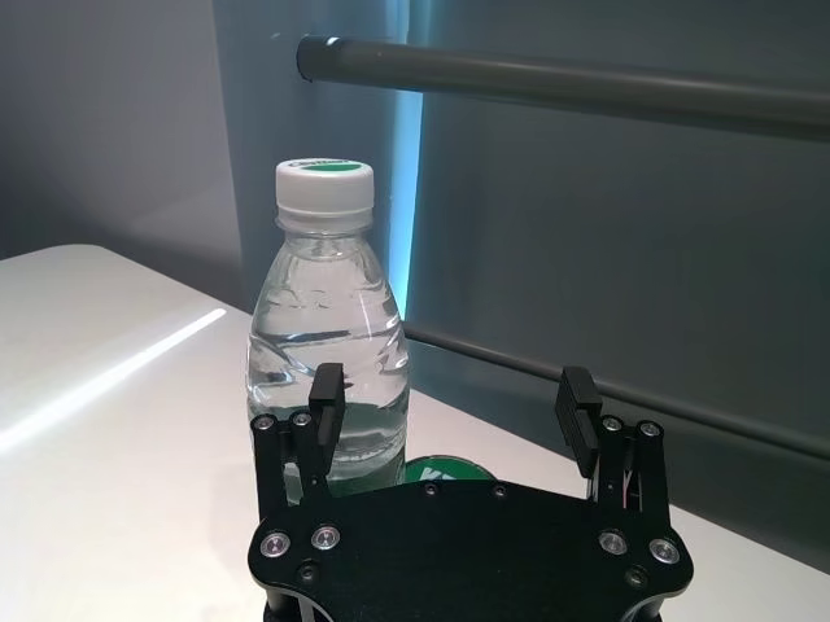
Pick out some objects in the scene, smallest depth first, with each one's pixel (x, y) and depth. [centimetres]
- clear plastic water bottle: [326, 296]; 15.4 cm
- green round lid: [440, 467]; 30.9 cm
- grey metal pipe: [748, 106]; 44.6 cm
- grey metal pipe: [800, 443]; 59.9 cm

